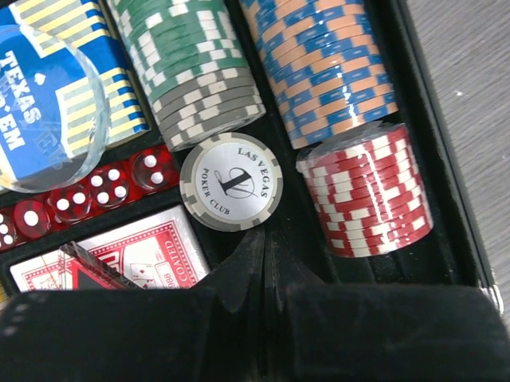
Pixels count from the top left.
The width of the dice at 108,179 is 1.6 centimetres.
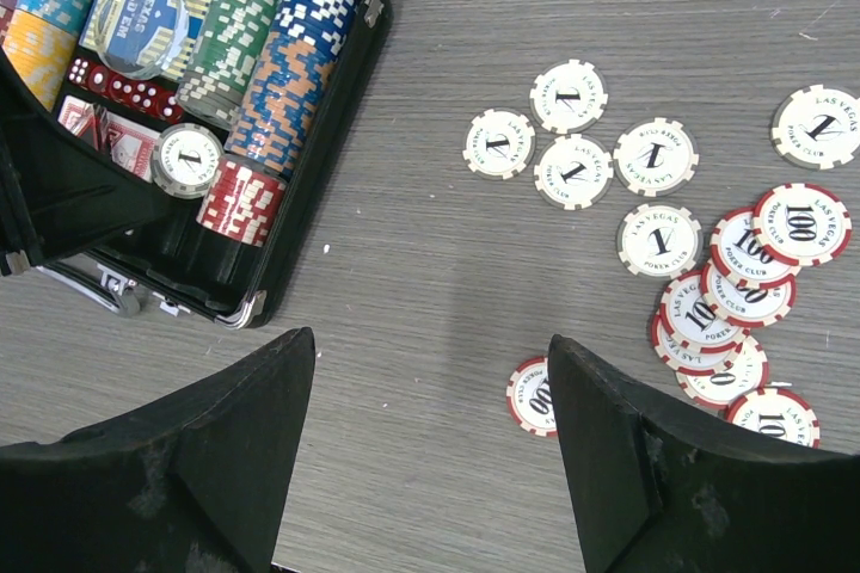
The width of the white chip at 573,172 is 3.9 centimetres.
